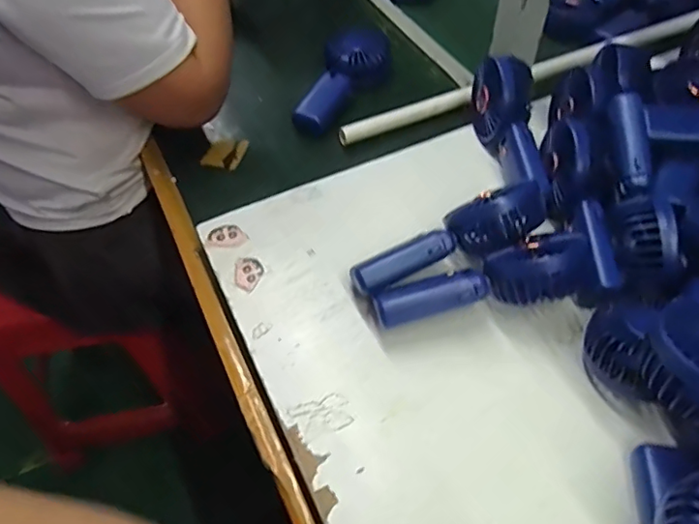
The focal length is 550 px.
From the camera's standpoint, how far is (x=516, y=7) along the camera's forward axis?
1.906 feet

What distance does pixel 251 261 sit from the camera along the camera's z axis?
524mm

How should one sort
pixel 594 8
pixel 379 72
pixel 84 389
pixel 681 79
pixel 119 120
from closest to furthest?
1. pixel 681 79
2. pixel 119 120
3. pixel 379 72
4. pixel 594 8
5. pixel 84 389

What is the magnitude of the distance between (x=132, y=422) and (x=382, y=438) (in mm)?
835

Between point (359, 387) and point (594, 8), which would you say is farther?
point (594, 8)

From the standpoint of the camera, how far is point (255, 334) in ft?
1.560

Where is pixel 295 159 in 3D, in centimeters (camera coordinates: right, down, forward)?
(-6.9, -13.2, 70.3)

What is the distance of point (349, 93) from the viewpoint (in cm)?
69.6

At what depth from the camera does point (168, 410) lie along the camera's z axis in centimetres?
111.4

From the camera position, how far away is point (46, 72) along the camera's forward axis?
57.2 centimetres

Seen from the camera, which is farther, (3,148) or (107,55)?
(3,148)

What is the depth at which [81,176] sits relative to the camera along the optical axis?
654 mm

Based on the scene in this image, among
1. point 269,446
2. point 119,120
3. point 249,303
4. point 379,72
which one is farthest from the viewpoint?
point 379,72

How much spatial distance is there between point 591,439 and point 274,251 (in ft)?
1.034

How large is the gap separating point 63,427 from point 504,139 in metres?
0.946

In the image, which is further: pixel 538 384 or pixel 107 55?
pixel 107 55

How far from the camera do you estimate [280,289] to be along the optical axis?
505 millimetres

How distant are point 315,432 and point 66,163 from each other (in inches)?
17.89

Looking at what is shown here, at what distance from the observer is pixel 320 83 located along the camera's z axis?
27.58 inches

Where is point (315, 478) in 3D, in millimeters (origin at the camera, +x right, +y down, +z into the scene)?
(-25, 158, 402)

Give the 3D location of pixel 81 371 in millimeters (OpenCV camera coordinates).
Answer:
(-700, 288, 1438)

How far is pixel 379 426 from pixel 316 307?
123 millimetres

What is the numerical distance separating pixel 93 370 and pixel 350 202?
1162mm
